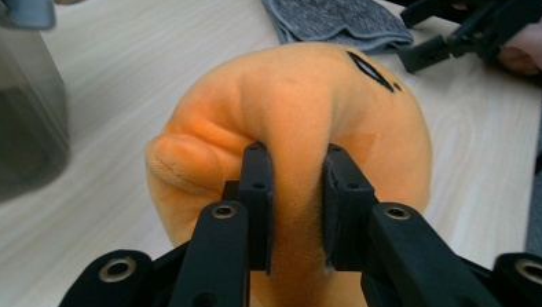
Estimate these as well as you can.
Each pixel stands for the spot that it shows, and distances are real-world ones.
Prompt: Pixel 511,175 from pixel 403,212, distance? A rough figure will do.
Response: 22 cm

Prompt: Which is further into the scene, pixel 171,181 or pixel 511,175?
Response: pixel 511,175

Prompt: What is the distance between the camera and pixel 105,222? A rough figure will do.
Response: 19 cm

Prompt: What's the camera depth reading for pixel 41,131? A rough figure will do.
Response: 18 cm

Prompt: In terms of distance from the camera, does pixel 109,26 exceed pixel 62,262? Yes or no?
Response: yes

